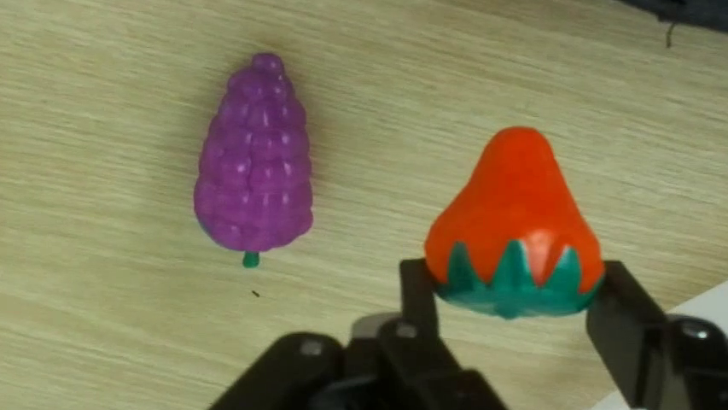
[request] Give me the range from the camera to the point at (x=439, y=232). No need to be exact.
[reply] 155 millimeters
[request] Give me the range from the camera to the point at (x=129, y=230). No need to be exact.
[reply] 299 millimeters
[request] camera to the point at (x=41, y=361) distance pls
No need to be exact.
[reply] 352 millimeters
[request] Compute the depth of the point at (x=727, y=244) in camera coordinates. No need to be exact.
[reply] 262 millimeters
[request] The point at (x=439, y=232) from the point at (x=503, y=293), distance? No need to be exact.
[reply] 23 millimeters
[request] Of the point at (x=393, y=114) and the point at (x=503, y=293), which one is farther from the camera?
[reply] the point at (x=393, y=114)
